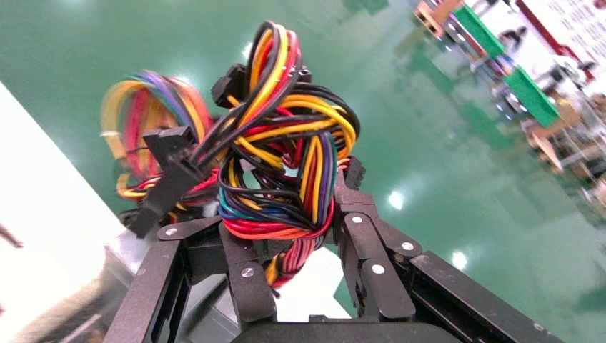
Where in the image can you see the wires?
(286, 165)

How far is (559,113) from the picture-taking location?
4022 mm
